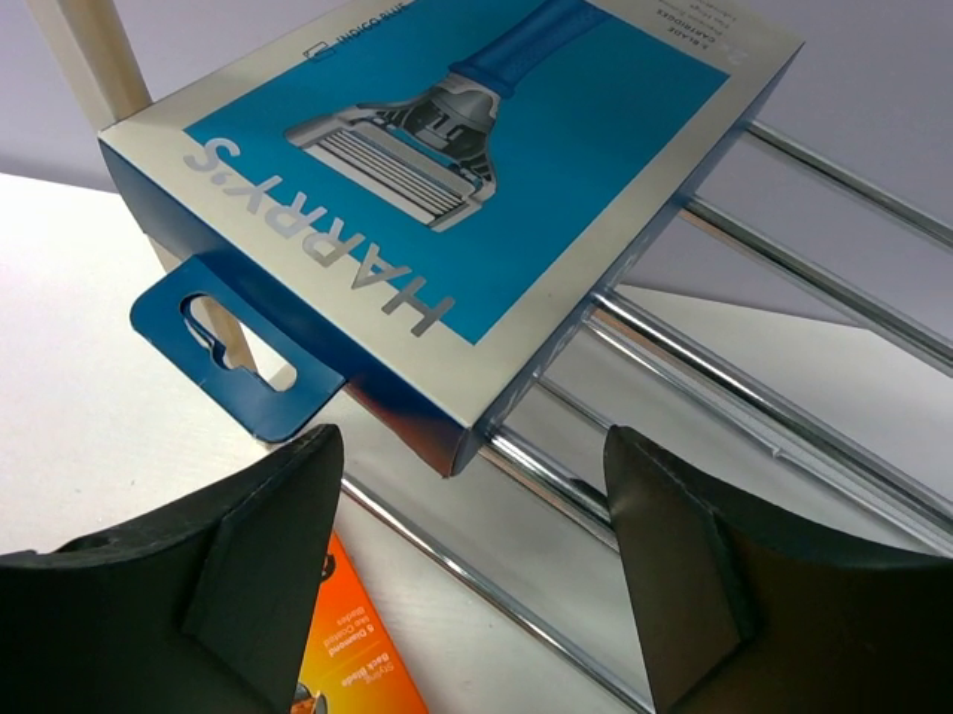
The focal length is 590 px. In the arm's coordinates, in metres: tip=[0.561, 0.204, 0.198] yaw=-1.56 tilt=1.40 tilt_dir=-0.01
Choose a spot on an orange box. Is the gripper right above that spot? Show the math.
Orange box: pixel (355, 673)
Where the gripper would land: (462, 428)
Gap right in the image: about -0.032 m
Gap up in the image: about -0.051 m
Image right, in the arm's axes = (cos(yaw), sin(yaw)) = (cos(-1.56), sin(-1.56)) = (0.011, -1.000)
Image up, in the arm's axes = (-sin(yaw), cos(yaw)) = (1.000, 0.011)
Move = gap right * image right + gap up * image up = -0.032 * (0.011, -1.000) + (-0.051) * (1.000, 0.011) = (-0.051, 0.031) m
New position = tip + move = (0.561, 0.204) + (-0.051, 0.031) = (0.510, 0.235) m
Length of the move = sqrt((-0.051)^2 + 0.031^2) = 0.060 m
Lined up (within 0.02 m)? 0.060 >= 0.02, so no
